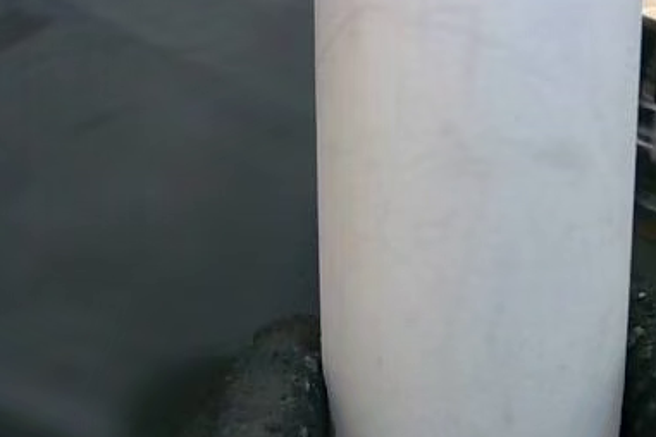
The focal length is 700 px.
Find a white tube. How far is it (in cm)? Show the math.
Location: (474, 274)
Edges: (321, 273), (629, 273)
Span in pixels = 629 - 321 = 308 px
Physical span ~ 3.2 cm
Depth = focal length * physical span / span in pixels = 700 * 3.2 / 308 = 7.3 cm
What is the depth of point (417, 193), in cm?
6.7
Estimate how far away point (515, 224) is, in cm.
6.6
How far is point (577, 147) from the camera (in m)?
0.067
